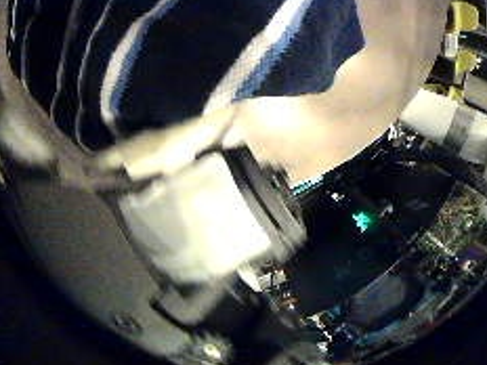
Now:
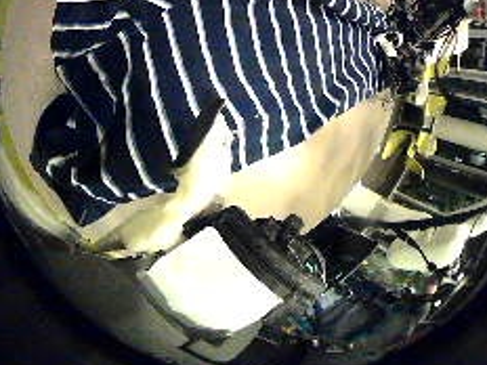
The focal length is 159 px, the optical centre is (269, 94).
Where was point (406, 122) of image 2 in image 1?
[436, 76]
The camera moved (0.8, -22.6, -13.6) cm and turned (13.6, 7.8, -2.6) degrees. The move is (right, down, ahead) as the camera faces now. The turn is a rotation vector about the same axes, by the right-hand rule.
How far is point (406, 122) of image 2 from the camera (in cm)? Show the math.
In image 1: (436, 76)
Lens distortion: too large to triangulate
Depth ≈ 237.1 cm
